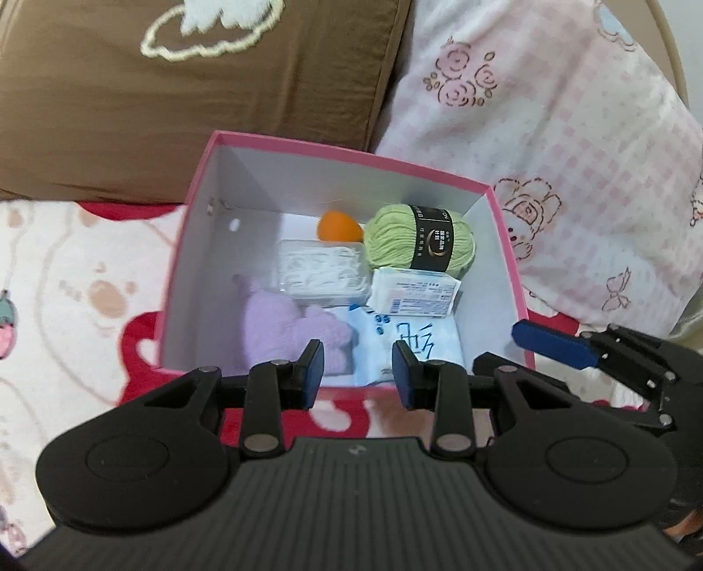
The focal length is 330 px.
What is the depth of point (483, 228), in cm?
32.4
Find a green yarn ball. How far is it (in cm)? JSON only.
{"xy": [389, 234], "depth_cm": 30.7}
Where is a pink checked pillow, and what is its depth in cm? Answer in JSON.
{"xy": [540, 102], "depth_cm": 26.5}
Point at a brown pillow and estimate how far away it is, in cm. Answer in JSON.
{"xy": [113, 102], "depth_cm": 22.7}
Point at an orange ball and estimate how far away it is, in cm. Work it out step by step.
Pixel: (335, 226)
Endpoints: (317, 225), (360, 226)
Size in the image = √((360 − 317)² + (226 − 225)²) = 43 px
True size ≈ 4.3 cm
Distance = focal length × true size / size in the image = 330 × 4.3 / 43 = 33.0 cm
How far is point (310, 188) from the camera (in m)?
0.310
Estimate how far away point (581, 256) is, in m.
0.360
